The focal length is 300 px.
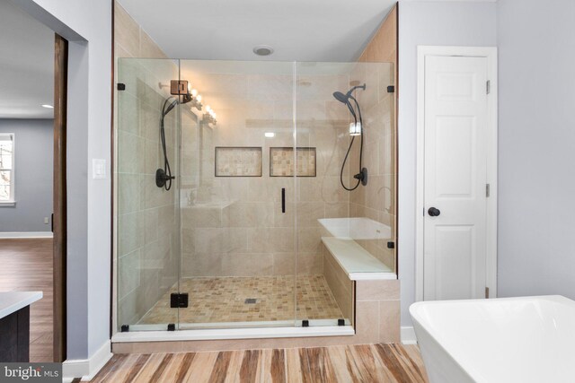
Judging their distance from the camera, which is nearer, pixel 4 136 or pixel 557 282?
pixel 557 282

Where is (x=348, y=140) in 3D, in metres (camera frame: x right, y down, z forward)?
(0.49, -0.42, 2.42)

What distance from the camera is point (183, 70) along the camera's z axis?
2.30 meters

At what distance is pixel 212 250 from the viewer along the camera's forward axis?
8.08 feet

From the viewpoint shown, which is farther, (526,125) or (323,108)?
(323,108)

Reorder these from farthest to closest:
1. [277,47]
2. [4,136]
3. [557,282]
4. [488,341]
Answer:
[4,136], [277,47], [557,282], [488,341]

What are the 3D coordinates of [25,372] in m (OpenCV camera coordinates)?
(-0.91, 0.63, 1.04)

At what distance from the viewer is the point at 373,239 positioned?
96.4 inches

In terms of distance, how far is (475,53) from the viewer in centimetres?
218

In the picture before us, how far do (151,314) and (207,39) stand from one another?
2.36 metres

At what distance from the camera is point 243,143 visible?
2447mm

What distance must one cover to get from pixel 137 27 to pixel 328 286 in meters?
2.62

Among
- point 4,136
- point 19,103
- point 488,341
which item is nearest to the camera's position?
point 488,341

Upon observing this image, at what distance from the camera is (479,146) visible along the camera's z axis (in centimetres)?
219

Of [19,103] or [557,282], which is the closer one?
[557,282]

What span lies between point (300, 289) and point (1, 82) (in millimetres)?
4949

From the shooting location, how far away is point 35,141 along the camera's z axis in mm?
6297

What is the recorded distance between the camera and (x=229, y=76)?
241 cm

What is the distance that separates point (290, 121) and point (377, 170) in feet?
2.66

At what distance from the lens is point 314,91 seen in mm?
2424

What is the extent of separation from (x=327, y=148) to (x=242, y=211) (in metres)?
0.87

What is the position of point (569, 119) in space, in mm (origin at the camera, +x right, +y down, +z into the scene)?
(1532, -391, 1626)

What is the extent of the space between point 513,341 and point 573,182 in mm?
905
